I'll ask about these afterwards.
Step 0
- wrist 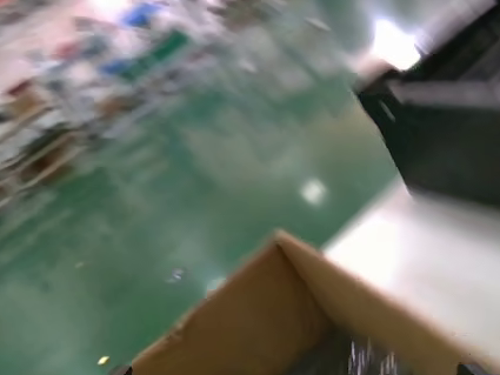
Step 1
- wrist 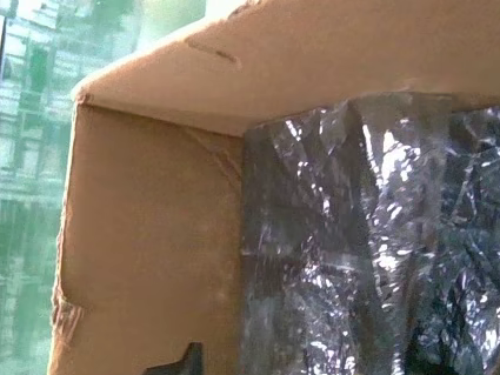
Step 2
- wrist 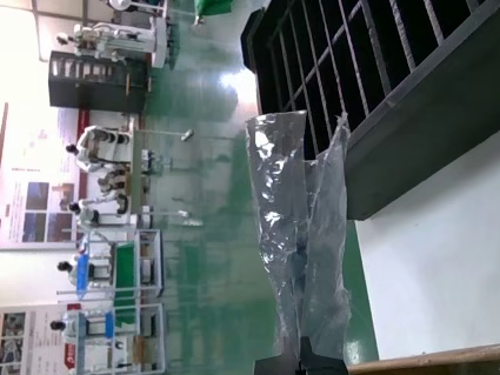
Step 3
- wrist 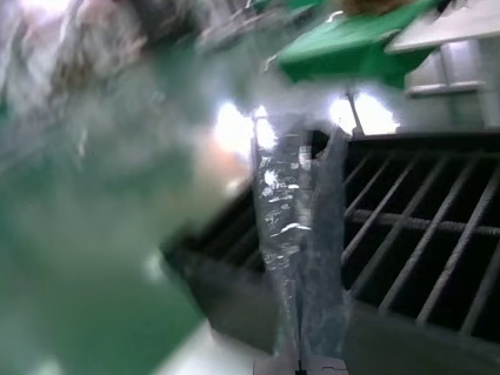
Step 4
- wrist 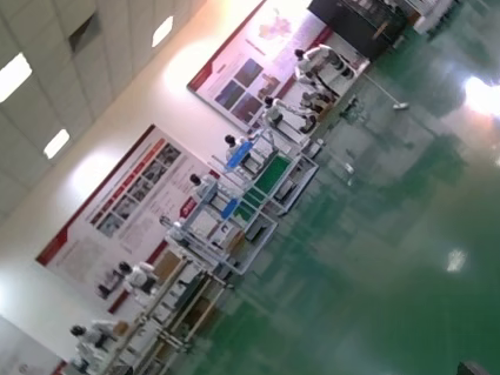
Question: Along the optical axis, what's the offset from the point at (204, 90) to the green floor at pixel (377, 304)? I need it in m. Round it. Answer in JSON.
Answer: {"result_m": -4.8}

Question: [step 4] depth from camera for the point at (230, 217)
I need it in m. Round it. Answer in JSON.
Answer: {"result_m": 6.7}

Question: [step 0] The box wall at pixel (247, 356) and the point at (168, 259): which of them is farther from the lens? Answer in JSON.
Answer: {"result": "point at (168, 259)"}

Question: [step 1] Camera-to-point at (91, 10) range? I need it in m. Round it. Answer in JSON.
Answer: {"result_m": 3.5}

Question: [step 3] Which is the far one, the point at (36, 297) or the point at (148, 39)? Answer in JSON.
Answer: {"result": "point at (148, 39)"}

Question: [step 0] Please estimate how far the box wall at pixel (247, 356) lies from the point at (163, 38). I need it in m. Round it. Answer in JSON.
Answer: {"result_m": 6.7}

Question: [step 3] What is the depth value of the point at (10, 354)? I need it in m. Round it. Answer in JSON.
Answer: {"result_m": 2.4}

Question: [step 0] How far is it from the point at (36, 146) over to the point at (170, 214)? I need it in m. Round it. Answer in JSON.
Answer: {"result_m": 3.4}

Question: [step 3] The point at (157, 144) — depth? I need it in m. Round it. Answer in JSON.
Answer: {"result_m": 4.3}

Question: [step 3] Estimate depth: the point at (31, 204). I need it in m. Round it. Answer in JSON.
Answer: {"result_m": 4.3}

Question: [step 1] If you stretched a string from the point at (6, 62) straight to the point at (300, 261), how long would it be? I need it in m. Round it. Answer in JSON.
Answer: {"result_m": 6.1}

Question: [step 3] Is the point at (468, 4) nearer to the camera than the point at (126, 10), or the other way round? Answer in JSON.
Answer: {"result": "point at (468, 4)"}

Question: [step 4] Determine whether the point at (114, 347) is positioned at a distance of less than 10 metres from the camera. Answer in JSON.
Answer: {"result": true}

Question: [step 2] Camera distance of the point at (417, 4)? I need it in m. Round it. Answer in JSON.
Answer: {"result_m": 0.4}

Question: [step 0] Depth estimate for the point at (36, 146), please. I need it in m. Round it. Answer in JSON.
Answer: {"result_m": 5.9}

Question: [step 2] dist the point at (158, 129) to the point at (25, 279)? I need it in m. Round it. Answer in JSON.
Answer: {"result_m": 2.9}

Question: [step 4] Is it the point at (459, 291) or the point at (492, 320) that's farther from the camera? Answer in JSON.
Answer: {"result": "point at (459, 291)"}

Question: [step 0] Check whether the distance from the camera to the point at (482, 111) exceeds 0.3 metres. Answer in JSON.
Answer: {"result": true}

